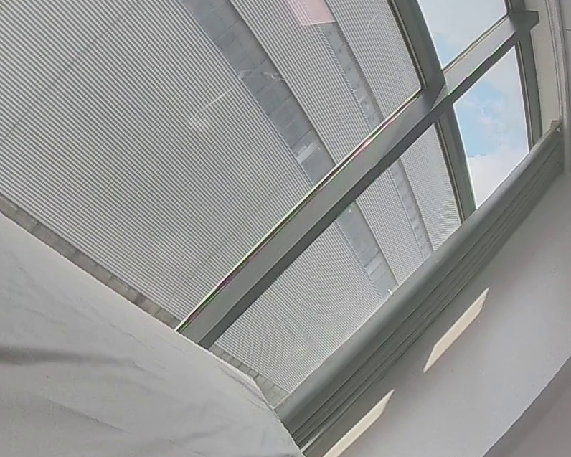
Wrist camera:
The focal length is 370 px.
As far as I can tell, the spot at (80, 345) is 0.68m from the camera.
The actual distance between the spot at (486, 65) and the spot at (80, 345) is close to 2.12m.
The camera sees the spot at (18, 239) at a depth of 0.84m.
Looking through the camera, the spot at (388, 344) is about 2.01m away.
From where the picture was taken, the spot at (542, 204) is about 2.39m away.
The camera's distance to the spot at (59, 233) comes out to 1.15m.
The photo places the spot at (486, 65) at a depth of 1.78m.
The estimated depth of the spot at (313, 331) from the camera is 1.84m.
